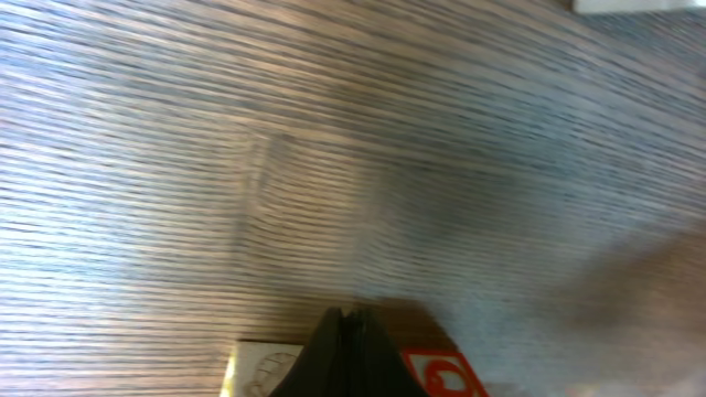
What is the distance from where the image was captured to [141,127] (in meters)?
0.086

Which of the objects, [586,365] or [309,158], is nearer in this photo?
[309,158]

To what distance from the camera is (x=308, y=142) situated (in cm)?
9.6

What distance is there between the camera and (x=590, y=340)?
167mm

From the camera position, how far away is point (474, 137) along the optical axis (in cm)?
10.7

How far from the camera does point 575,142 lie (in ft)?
0.380

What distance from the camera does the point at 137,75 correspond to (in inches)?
3.18

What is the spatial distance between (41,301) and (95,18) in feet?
0.256

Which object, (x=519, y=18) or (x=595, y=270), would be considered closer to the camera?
(x=519, y=18)

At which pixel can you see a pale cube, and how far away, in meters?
(259, 369), 0.113 meters

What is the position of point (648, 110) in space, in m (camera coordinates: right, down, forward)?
(0.098, -0.030, 0.118)

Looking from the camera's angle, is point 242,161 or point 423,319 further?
point 423,319

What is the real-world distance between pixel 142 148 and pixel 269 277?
0.051 metres

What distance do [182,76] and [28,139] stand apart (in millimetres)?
38

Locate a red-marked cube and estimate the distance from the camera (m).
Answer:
(448, 374), 0.135 m

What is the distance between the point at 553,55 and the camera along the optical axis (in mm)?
101

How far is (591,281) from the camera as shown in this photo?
5.82 inches

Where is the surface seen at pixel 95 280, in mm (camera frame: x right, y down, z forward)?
(-73, 23, 100)

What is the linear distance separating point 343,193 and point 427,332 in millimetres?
71
